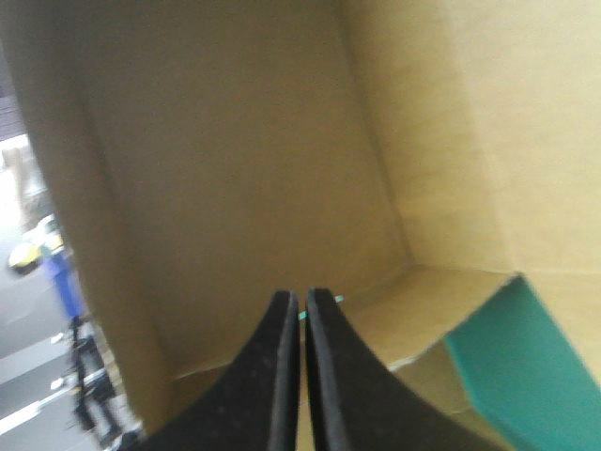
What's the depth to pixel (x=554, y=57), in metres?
Roughly 0.193 m from the viewpoint.

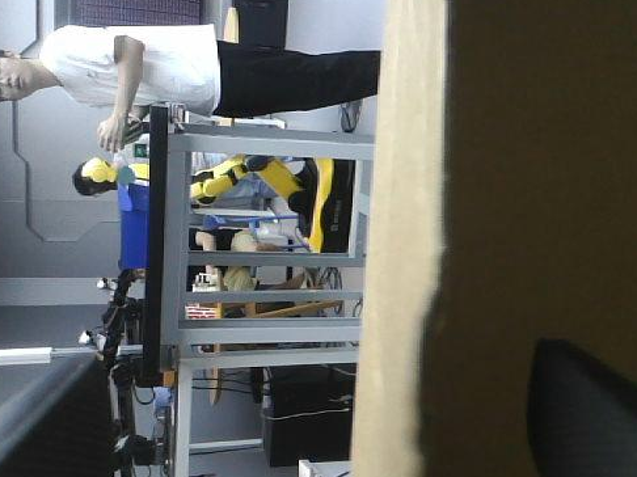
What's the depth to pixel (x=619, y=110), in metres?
Roughly 0.142 m from the viewpoint.

